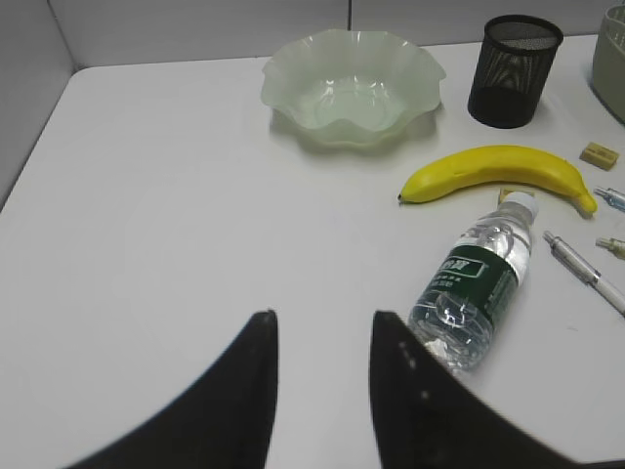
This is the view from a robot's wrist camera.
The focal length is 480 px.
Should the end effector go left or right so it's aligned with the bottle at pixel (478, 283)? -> right
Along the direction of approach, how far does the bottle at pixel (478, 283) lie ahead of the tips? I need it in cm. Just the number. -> 21.9
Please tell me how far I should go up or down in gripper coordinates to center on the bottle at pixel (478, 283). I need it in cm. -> down 10.5
